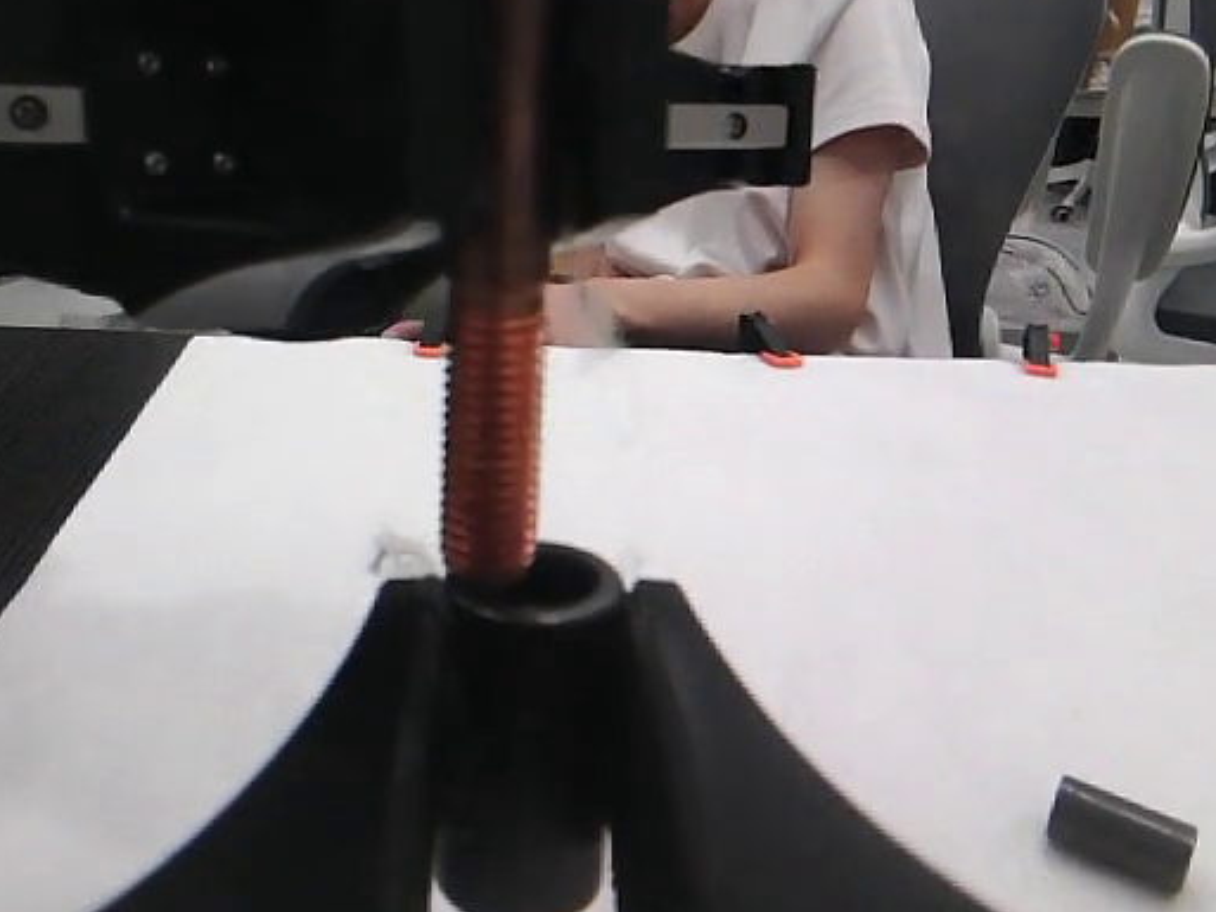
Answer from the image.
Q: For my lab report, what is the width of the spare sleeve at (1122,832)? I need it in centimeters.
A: 1.9 cm
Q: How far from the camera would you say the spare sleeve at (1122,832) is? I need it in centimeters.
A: 29.8 cm
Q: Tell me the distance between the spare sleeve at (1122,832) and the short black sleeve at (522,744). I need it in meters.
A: 0.266 m
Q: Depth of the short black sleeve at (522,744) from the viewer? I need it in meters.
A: 0.099 m
